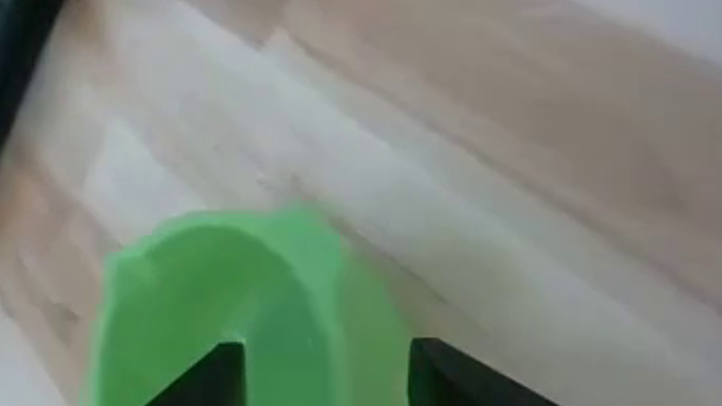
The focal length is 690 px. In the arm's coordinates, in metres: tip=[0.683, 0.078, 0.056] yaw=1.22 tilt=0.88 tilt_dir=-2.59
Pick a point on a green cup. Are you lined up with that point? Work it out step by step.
Green cup: pixel (257, 278)
Going straight down, the gripper lands at: (468, 367)
Offset right in the image ≈ -0.051 m
Offset up in the image ≈ 0.022 m
Image right, in the arm's axes = (cos(yaw), sin(yaw)) = (cos(1.22), sin(1.22)) = (0.344, 0.939)
Image up, in the arm's axes = (-sin(yaw), cos(yaw)) = (-0.939, 0.344)
Move = offset right × image right + offset up × image up = -0.051 × (0.344, 0.939) + 0.022 × (-0.939, 0.344) = (-0.038, -0.040) m
Goal = tip + move = (0.683, 0.078) + (-0.038, -0.040) = (0.645, 0.038) m
Distance to move = √((-0.038)² + (-0.040)²) = 0.055 m
Lined up (within 0.02 m)? 0.055 ≥ 0.02, so no
